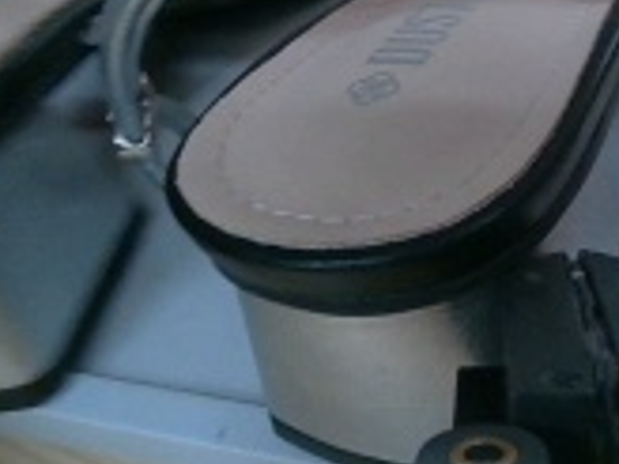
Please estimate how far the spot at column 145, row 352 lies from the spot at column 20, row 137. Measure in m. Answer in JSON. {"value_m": 0.05}
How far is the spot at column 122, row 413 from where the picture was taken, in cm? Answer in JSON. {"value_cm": 15}
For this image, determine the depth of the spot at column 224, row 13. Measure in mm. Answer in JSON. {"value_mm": 233}
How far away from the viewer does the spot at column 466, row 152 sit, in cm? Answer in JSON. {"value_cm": 9}
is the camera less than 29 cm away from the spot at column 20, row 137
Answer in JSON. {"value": true}
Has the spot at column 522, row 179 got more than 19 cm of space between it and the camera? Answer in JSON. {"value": false}
